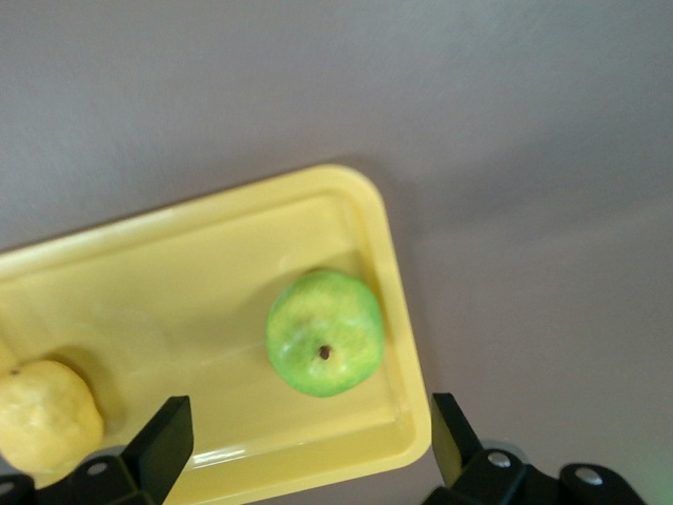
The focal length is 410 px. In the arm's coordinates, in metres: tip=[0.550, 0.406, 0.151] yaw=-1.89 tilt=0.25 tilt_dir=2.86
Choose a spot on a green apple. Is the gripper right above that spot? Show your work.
Green apple: pixel (326, 320)
Spot straight below the gripper: (318, 284)
Error right in the picture ≈ 0.005 m
Error up in the picture ≈ -0.013 m
Picture right, in the arm's axes = (cos(yaw), sin(yaw)) = (cos(-1.89), sin(-1.89)) = (-0.314, -0.949)
Picture up, in the arm's axes = (-sin(yaw), cos(yaw)) = (0.949, -0.314)
Move = error right * picture right + error up * picture up = 0.005 * (-0.314, -0.949) + (-0.013) * (0.949, -0.314) = (-0.014, -0.001) m
Goal = tip + move = (0.550, 0.406) + (-0.014, -0.001) = (0.536, 0.405) m
Length of the move = sqrt((-0.014)^2 + (-0.001)^2) = 0.014 m
Lined up (within 0.02 m)? 0.014 < 0.02, so yes
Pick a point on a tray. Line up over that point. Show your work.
Tray: pixel (150, 302)
Spot straight below the gripper: (318, 284)
Error right in the picture ≈ -0.129 m
Error up in the picture ≈ -0.029 m
Picture right, in the arm's axes = (cos(yaw), sin(yaw)) = (cos(-1.89), sin(-1.89)) = (-0.314, -0.949)
Picture up, in the arm's axes = (-sin(yaw), cos(yaw)) = (0.949, -0.314)
Move = error right * picture right + error up * picture up = -0.129 * (-0.314, -0.949) + (-0.029) * (0.949, -0.314) = (0.013, 0.132) m
Goal = tip + move = (0.550, 0.406) + (0.013, 0.132) = (0.563, 0.538) m
Length of the move = sqrt(0.013^2 + 0.132^2) = 0.133 m
Lined up already (within 0.02 m)? 0.133 >= 0.02, so no
